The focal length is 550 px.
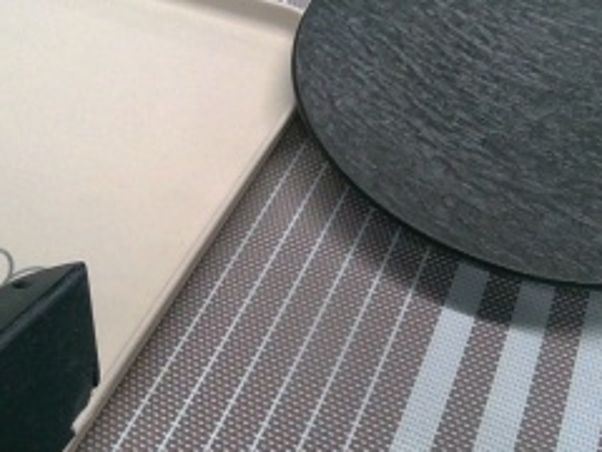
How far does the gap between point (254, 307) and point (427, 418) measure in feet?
0.22

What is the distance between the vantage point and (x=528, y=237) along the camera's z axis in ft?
0.60

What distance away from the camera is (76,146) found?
0.765 ft

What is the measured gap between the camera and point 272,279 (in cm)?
19.5

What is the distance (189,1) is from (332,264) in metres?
0.17

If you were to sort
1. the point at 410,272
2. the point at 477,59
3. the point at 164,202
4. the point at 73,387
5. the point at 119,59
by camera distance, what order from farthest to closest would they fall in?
the point at 119,59 > the point at 477,59 > the point at 164,202 > the point at 410,272 > the point at 73,387

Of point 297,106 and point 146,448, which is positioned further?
point 297,106

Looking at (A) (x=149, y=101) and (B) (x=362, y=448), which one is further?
(A) (x=149, y=101)

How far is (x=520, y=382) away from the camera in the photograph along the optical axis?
17.1 cm

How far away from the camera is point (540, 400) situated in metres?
0.17

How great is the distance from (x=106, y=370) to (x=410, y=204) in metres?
0.12

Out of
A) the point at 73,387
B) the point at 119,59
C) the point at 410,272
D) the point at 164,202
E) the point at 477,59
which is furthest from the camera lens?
the point at 119,59

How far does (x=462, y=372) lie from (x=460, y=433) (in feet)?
0.06

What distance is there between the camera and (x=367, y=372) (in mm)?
174

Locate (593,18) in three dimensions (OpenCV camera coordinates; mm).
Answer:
(135, -96, 254)

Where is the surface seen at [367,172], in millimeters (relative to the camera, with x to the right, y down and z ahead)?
(24, -19, 194)

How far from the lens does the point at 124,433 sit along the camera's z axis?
16.6cm

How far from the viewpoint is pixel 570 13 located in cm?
25.7

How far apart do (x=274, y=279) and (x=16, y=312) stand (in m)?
0.13

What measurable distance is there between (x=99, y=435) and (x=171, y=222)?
3.20 inches

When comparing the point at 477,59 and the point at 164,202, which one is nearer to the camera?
the point at 164,202

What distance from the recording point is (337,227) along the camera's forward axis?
0.678 feet

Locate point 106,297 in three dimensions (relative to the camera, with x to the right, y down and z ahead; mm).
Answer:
(-69, 26, 193)
